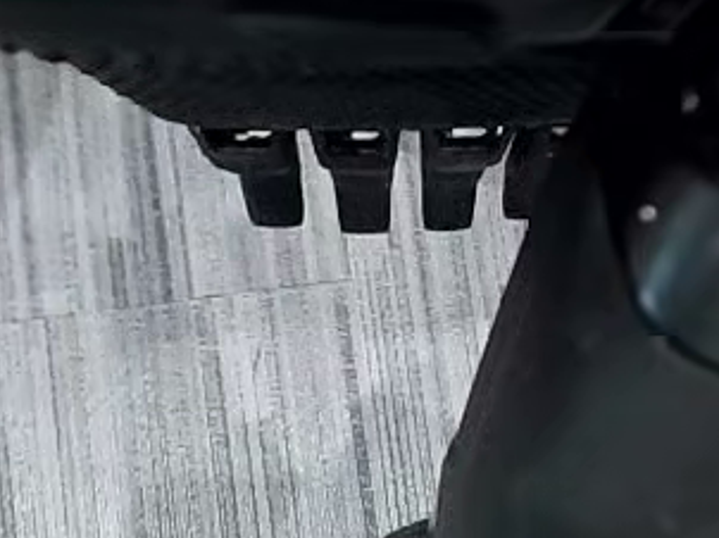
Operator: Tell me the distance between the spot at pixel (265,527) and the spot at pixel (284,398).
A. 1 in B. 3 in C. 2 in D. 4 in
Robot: D
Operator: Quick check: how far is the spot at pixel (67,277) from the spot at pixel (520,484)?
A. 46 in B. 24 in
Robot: B
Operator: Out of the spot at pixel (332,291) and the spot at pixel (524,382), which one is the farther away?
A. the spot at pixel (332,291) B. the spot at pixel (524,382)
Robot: A
